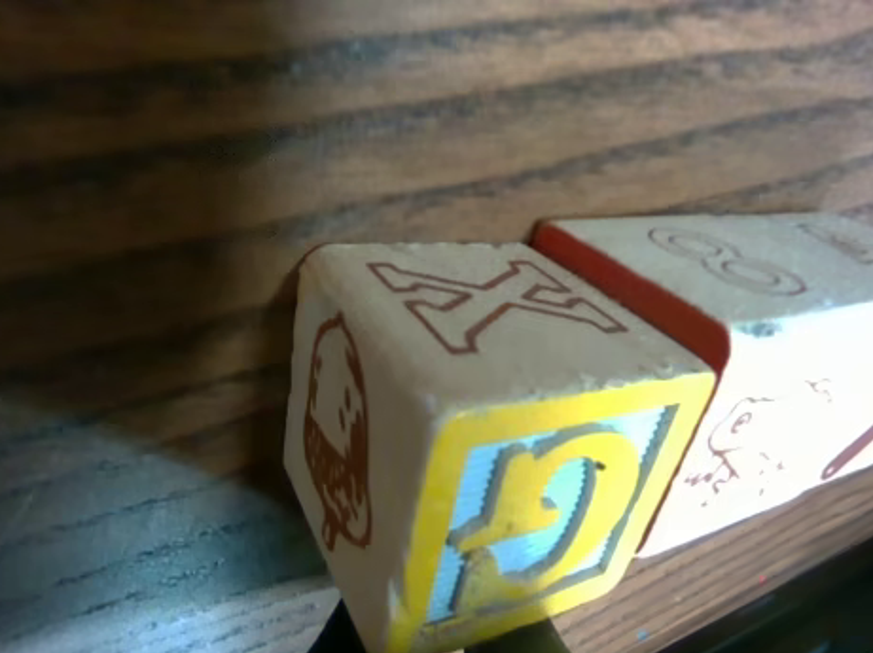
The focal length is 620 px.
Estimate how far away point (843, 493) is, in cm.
18.4
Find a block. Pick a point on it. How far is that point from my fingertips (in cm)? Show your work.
Where the fingertips would meet: at (421, 559), depth ≈ 9.5 cm
Block: at (495, 405), depth ≈ 4.6 cm
Forward = object depth - fingertip depth = 4.6 - 9.5 = -4.9 cm
Right of the fingertips ≈ 0.6 cm
Down from the fingertips ≈ -2.9 cm
Straight-line distance = √(forward² + right² + down²) = √((-4.9)² + 0.6² + (-2.9)²) = 5.7 cm
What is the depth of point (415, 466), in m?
0.047
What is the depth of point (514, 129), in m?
0.068
